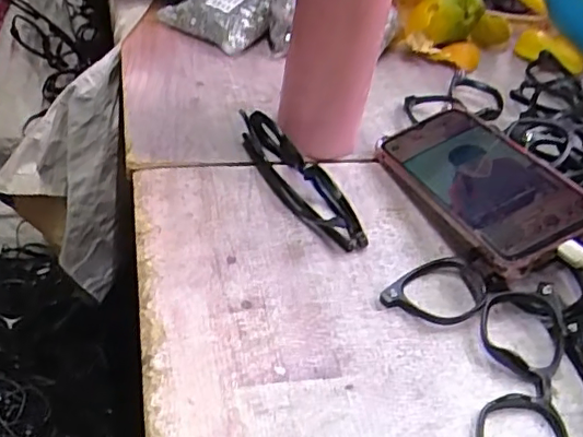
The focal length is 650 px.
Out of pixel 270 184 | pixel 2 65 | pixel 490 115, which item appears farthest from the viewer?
pixel 2 65

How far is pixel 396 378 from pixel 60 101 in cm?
39.3

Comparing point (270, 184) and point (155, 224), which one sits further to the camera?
point (270, 184)

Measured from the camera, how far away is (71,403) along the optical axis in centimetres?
77.6

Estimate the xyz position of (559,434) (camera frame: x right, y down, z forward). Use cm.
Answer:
(14.2, 11.4, 35.1)

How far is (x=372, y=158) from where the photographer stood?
0.51 meters

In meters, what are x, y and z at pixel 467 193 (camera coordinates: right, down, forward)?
(0.120, -0.017, 0.449)

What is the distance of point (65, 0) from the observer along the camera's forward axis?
96.4 centimetres

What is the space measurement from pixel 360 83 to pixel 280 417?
0.816ft

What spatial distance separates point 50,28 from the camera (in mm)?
837

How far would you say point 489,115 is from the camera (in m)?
0.57

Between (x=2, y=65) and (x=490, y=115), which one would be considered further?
(x=2, y=65)

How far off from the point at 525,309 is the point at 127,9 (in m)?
0.46

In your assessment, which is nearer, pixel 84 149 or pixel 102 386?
pixel 84 149

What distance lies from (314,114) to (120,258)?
396 mm

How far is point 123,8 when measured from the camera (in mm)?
634

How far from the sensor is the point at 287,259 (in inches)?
16.48

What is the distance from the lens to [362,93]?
481 millimetres

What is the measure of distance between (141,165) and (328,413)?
0.756ft

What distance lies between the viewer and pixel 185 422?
326 mm

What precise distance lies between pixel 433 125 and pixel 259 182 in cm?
14.6

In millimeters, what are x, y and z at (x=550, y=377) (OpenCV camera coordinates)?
(145, 89, 371)

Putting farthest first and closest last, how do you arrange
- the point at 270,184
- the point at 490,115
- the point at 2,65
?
the point at 2,65
the point at 490,115
the point at 270,184
